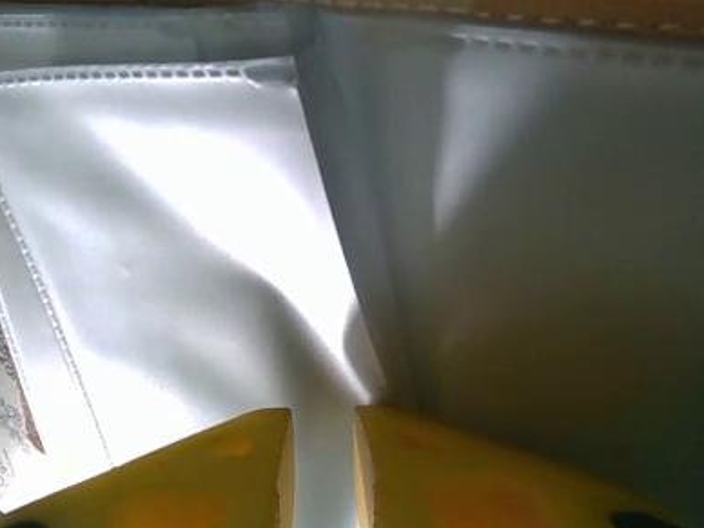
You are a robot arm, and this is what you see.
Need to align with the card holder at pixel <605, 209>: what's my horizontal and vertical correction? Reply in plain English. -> The planar move that aligns the end effector with the card holder at pixel <605, 209> is 25 mm to the right and 41 mm up.
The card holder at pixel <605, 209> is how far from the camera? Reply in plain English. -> From the viewpoint of this photo, the card holder at pixel <605, 209> is 65 mm away.
